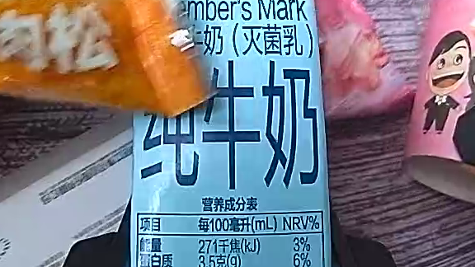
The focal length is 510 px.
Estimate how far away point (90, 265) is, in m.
0.085
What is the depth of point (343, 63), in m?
0.182
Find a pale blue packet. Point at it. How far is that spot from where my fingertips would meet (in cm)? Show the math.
Where the fingertips would meet: pixel (224, 208), depth ≈ 13.1 cm
Pale blue packet: pixel (228, 203), depth ≈ 8.8 cm
Forward = object depth − fingertip depth = 8.8 − 13.1 = -4.3 cm
Right of the fingertips ≈ 0.1 cm
Down from the fingertips ≈ -1.2 cm
Total distance = √(forward² + right² + down²) = √((-4.3)² + 0.1² + (-1.2)²) = 4.5 cm
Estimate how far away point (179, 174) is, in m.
0.090
